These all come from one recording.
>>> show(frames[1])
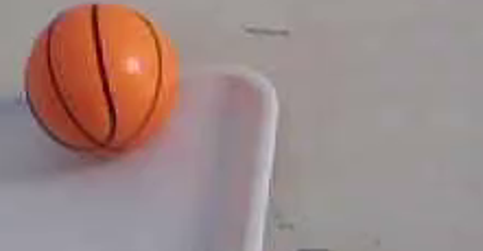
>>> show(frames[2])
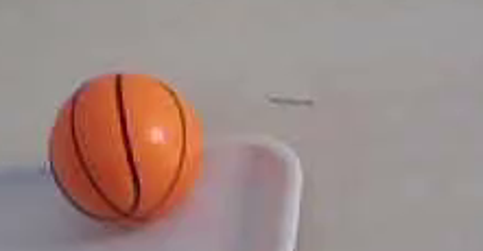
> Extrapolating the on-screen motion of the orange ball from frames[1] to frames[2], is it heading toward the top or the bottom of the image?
the bottom
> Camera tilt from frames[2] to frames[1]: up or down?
down
